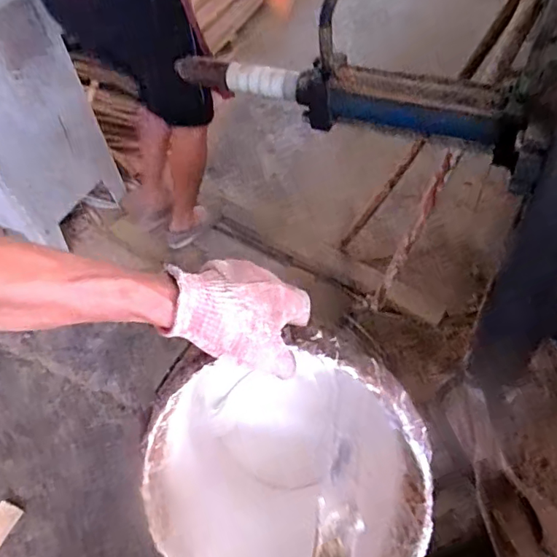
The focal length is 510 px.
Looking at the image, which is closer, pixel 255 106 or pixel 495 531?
pixel 495 531

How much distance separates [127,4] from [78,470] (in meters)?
1.19

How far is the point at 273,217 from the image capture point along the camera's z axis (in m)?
2.21

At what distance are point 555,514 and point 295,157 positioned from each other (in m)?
1.63

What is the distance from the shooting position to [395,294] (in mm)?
1819

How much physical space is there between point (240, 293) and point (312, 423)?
1.256ft

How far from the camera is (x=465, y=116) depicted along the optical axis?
2.367ft

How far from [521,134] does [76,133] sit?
62.14 inches

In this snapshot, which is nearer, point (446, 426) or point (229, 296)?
point (229, 296)

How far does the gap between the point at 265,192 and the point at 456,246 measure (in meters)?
0.85

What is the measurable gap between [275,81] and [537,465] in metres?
1.15

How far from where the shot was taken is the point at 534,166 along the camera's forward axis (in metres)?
0.68

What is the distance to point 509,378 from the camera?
99.5cm

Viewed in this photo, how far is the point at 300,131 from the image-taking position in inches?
89.00

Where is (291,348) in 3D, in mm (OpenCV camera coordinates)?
(13, 65, 474)

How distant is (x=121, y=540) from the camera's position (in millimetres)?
1263

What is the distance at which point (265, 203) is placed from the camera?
2237 millimetres

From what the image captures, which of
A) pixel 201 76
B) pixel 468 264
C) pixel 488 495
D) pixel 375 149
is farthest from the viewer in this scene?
pixel 375 149

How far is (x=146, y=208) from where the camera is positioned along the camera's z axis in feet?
6.62

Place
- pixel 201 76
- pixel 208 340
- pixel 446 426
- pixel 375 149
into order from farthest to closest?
pixel 375 149 > pixel 446 426 > pixel 201 76 > pixel 208 340

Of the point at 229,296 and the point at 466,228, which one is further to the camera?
the point at 466,228

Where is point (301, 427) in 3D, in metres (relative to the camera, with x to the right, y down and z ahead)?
(0.035, 0.226, 0.774)

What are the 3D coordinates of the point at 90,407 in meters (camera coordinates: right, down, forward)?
(-0.552, 0.381, 1.503)
